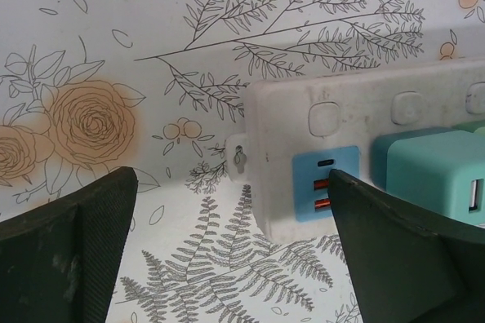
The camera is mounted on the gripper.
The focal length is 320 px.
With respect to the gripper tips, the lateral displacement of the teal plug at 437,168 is 7.6 centimetres to the right.
